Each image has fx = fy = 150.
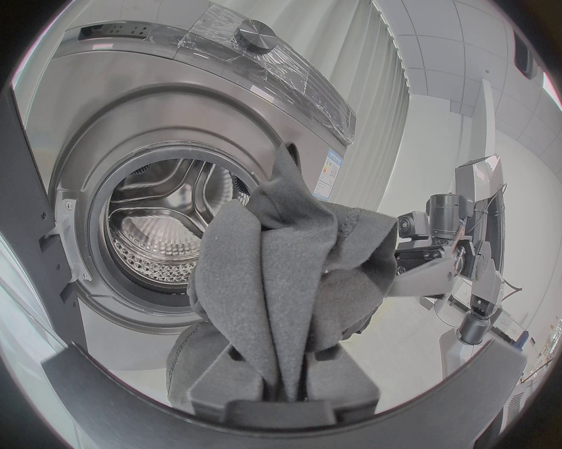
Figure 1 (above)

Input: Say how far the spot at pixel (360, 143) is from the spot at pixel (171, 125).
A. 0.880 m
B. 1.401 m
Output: B.
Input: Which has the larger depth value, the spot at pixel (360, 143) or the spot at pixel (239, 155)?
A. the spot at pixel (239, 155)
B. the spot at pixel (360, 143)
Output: B.
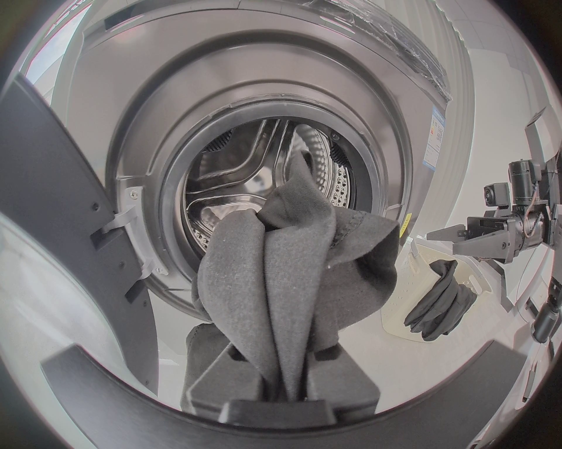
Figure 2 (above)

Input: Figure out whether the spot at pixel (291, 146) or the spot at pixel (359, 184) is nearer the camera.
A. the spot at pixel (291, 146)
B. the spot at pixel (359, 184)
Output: B.
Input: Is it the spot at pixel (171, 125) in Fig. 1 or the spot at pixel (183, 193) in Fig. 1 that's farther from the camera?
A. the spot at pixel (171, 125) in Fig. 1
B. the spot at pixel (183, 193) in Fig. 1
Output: B.
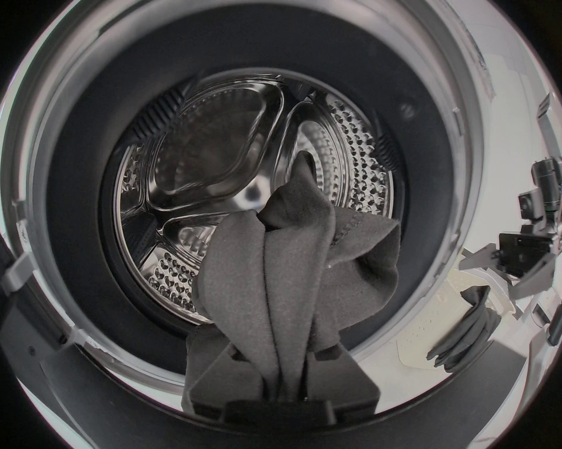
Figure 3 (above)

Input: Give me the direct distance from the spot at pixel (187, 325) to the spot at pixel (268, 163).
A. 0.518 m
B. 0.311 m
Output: B.
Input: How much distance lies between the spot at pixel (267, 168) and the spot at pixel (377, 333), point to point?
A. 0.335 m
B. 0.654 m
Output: A.
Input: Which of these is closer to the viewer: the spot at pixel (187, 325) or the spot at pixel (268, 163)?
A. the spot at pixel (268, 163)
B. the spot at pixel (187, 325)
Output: B.
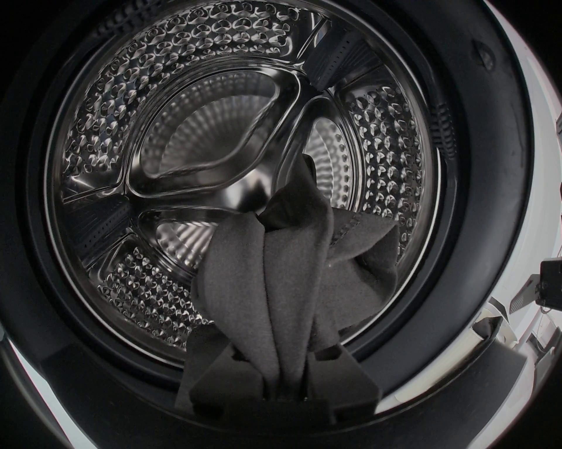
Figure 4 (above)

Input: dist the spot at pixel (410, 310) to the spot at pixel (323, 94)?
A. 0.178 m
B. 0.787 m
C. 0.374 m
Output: C.
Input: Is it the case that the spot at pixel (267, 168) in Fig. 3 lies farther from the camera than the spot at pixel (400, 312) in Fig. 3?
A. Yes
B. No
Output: A.
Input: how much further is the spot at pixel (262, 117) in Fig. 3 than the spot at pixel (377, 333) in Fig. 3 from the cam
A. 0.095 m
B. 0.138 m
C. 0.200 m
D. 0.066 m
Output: B.
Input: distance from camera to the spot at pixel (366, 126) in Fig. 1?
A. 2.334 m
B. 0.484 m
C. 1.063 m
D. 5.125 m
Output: C.
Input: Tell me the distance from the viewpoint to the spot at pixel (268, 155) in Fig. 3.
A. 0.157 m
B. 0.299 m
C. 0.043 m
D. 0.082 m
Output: B.
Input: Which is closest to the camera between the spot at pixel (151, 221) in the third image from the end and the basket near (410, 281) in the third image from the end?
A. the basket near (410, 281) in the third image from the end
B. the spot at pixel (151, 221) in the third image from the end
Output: B.
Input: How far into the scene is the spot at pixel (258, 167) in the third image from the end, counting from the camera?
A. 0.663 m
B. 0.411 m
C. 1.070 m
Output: B.
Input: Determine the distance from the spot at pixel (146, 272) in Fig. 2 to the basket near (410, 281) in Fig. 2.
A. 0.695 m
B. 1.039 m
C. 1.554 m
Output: A.
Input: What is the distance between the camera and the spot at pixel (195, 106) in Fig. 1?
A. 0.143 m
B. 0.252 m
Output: A.
